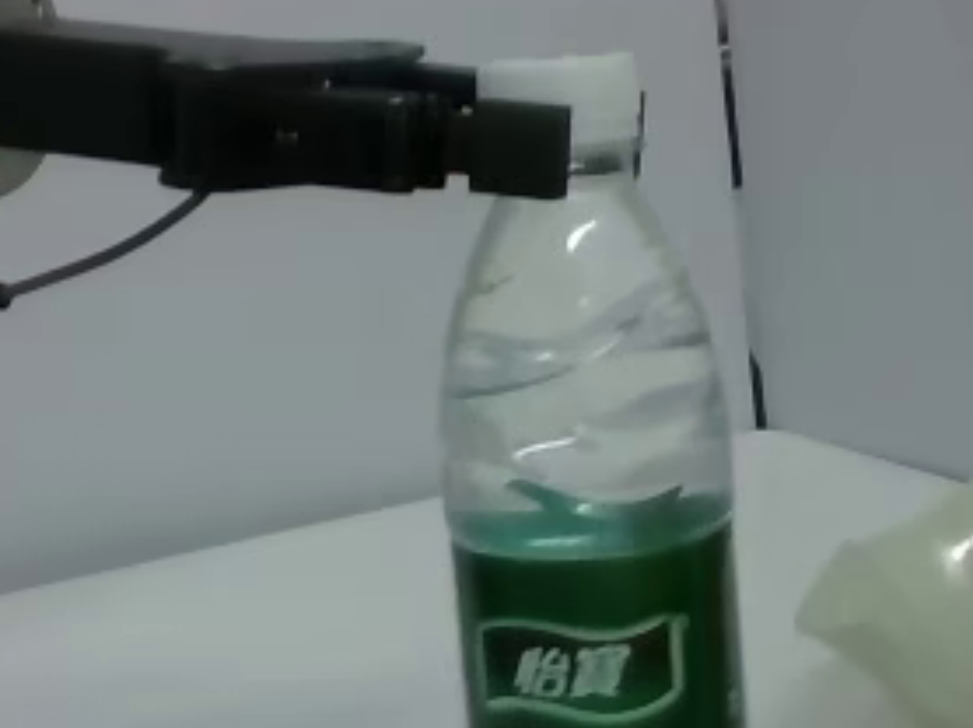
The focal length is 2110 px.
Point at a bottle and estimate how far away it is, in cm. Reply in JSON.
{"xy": [586, 421], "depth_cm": 43.6}
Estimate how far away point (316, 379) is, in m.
0.903
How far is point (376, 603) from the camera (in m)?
0.775
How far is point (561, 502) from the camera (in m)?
0.438
